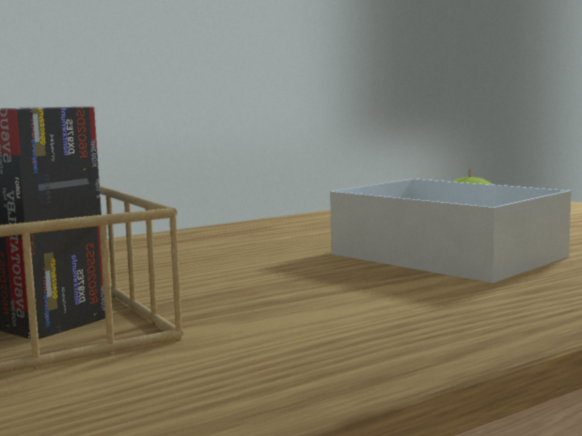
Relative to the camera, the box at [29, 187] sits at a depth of 52.3 cm.
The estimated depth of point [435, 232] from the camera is 69.7 cm.
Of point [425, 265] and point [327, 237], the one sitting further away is point [327, 237].
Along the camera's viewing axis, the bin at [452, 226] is 68.3 cm out.
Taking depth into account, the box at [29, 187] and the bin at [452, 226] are 36.1 cm apart.
